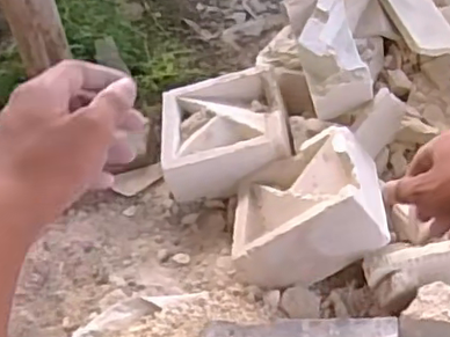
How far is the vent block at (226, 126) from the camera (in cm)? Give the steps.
Edge pixels: (227, 73), (227, 197)
Physical size ≈ 21.2 cm
Size in pixels = 197 - 73 = 124 px
Focal length ≈ 680 px
Distance = focal length · physical size / size in pixels = 680 · 21.2 / 124 = 116.3 cm
